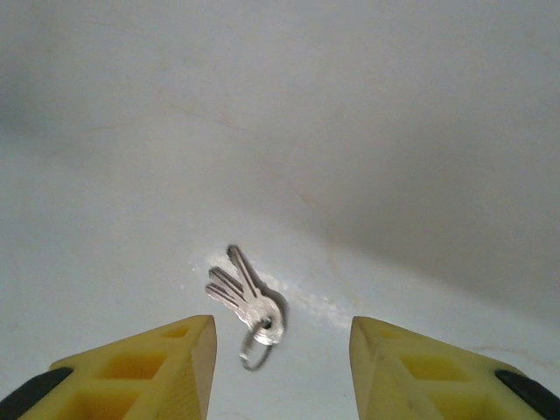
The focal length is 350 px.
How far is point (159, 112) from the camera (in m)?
0.15
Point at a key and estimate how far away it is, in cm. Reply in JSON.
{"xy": [241, 295], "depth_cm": 14.9}
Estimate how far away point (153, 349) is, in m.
0.07
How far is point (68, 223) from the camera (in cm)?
18.5
